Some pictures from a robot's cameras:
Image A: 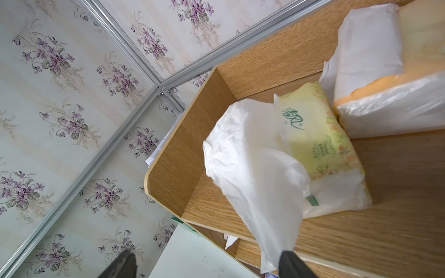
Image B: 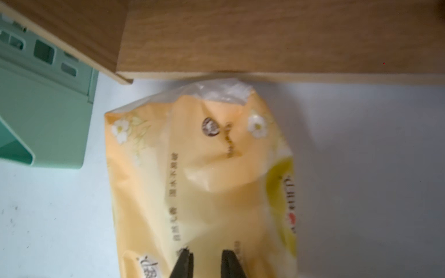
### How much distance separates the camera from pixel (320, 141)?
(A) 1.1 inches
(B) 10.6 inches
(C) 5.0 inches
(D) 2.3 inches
(C) 5.0 inches

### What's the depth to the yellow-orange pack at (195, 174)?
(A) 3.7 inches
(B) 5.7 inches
(A) 3.7 inches

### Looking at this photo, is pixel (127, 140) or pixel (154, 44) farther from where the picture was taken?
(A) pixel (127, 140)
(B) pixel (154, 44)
(B) pixel (154, 44)

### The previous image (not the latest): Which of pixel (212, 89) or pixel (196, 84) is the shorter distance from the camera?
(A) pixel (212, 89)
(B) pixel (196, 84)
(A) pixel (212, 89)

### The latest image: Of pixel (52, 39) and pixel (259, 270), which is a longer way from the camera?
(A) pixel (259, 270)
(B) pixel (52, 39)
(B) pixel (52, 39)

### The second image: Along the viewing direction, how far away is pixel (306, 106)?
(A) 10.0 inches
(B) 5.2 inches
(B) 5.2 inches

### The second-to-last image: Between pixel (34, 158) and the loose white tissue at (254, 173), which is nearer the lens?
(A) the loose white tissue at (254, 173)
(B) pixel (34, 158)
(A) the loose white tissue at (254, 173)

